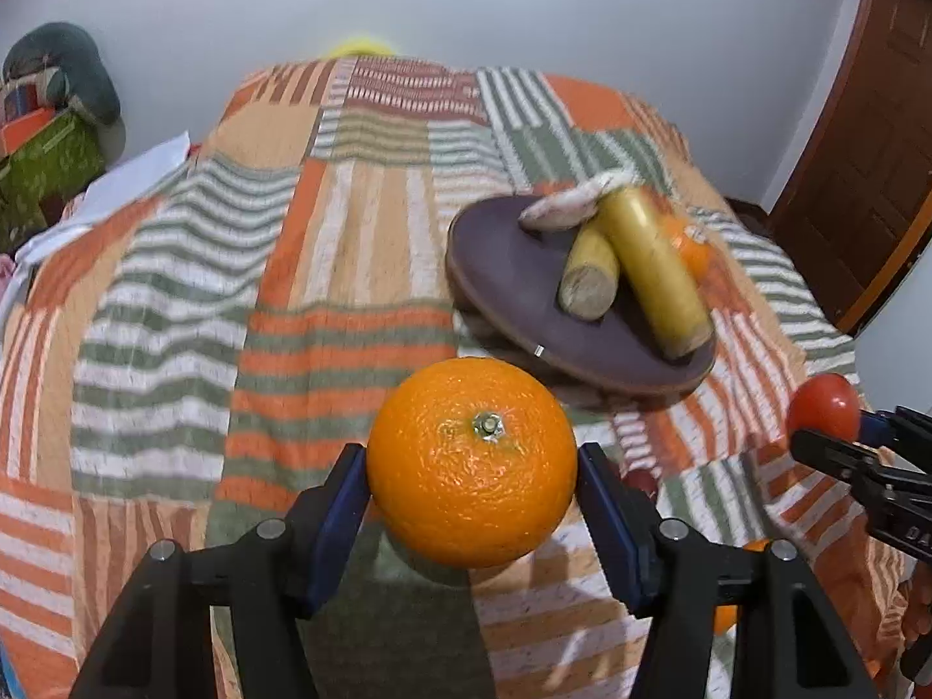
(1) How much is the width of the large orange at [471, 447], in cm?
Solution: about 5.8 cm
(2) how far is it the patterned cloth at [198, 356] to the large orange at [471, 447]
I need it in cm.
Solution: about 15.4 cm
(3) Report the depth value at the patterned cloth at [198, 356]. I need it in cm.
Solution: about 16.4 cm
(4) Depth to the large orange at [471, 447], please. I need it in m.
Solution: about 0.097 m
